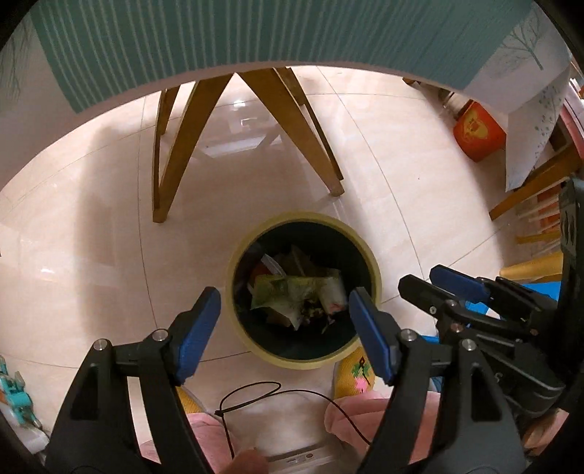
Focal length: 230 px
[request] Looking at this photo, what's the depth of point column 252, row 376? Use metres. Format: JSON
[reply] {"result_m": 0.512}
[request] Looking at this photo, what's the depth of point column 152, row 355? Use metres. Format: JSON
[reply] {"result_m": 0.064}
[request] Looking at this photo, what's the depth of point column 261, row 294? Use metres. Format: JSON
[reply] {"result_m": 0.460}
